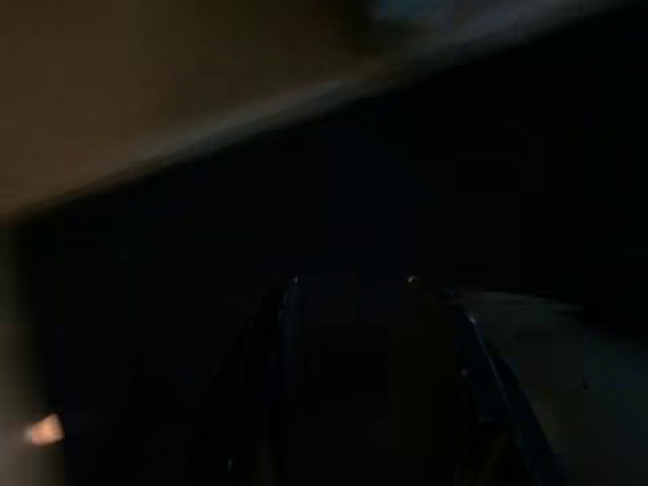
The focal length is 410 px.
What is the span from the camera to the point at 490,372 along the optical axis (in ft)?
0.246

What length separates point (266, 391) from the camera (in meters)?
0.072

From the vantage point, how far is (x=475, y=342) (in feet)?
0.265

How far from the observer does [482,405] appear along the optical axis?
70 mm

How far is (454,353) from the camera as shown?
0.258 feet

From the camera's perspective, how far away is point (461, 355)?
78 millimetres

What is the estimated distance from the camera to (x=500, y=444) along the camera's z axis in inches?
2.60

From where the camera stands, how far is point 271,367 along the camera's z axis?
0.076 m
